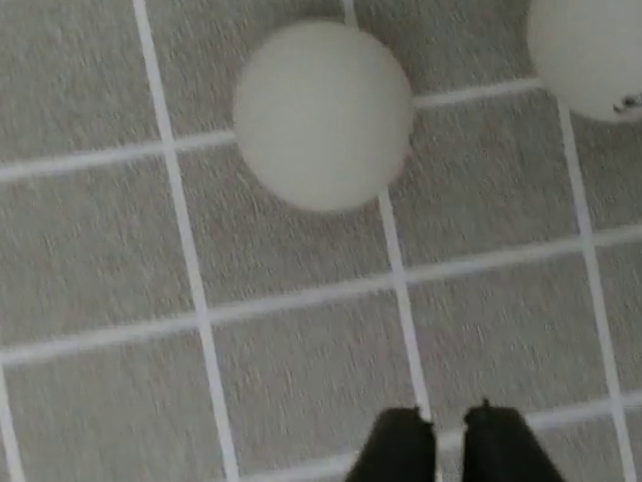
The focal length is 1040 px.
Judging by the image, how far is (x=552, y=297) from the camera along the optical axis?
0.251 m

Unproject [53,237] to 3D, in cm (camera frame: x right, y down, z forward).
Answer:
(-6.1, -0.1, 24.9)

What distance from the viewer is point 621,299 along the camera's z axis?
0.252 meters

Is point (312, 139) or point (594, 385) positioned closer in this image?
point (312, 139)

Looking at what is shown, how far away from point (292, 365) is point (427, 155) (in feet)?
0.196

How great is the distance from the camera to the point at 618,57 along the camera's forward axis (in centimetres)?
21.7

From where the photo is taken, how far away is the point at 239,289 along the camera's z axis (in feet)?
0.820

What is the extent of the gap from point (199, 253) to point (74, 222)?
0.095 ft

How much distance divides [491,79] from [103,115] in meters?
0.092

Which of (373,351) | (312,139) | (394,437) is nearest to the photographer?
(394,437)

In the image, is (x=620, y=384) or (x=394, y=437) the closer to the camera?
(x=394, y=437)

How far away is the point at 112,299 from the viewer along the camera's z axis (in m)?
0.250

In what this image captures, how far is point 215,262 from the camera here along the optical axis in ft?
0.819

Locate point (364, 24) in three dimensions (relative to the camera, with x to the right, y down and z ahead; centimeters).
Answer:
(1.0, -5.2, 24.8)

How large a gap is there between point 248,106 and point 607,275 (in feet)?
0.317

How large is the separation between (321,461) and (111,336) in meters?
0.057

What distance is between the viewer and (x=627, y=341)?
0.252 metres

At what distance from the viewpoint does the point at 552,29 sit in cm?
22.3

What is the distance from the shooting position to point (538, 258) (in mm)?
251

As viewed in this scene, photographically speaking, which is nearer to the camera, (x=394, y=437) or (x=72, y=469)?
(x=394, y=437)

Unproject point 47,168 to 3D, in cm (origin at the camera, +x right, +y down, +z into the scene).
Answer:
(-6.2, -1.7, 24.8)

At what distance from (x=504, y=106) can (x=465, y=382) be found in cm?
6.8

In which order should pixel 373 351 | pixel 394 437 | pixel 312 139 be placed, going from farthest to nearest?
1. pixel 373 351
2. pixel 312 139
3. pixel 394 437
